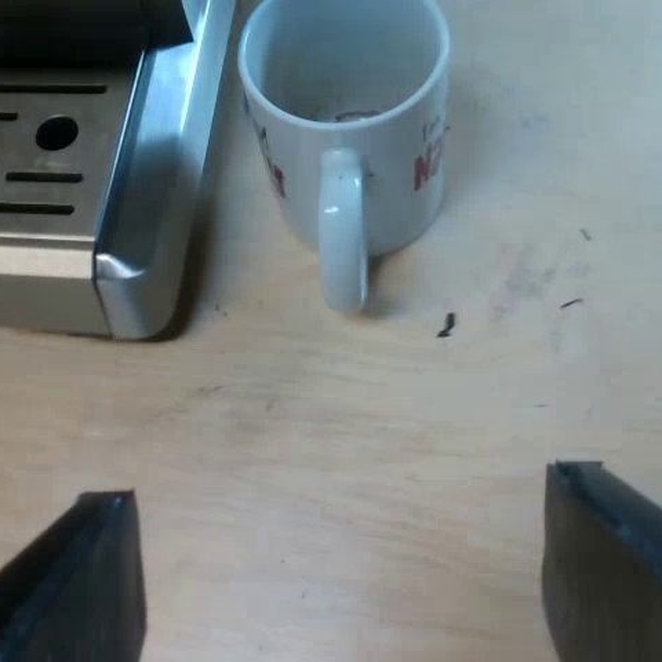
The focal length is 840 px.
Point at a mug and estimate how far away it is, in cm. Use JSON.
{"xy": [341, 131], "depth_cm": 31.1}
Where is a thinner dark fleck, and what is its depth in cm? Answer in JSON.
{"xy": [571, 302], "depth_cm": 37.5}
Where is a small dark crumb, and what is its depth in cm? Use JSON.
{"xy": [447, 326], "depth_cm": 37.5}
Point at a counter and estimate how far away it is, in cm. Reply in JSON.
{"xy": [286, 414], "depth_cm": 36.3}
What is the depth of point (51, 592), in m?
0.088
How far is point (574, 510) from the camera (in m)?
0.106
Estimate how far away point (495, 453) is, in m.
0.348
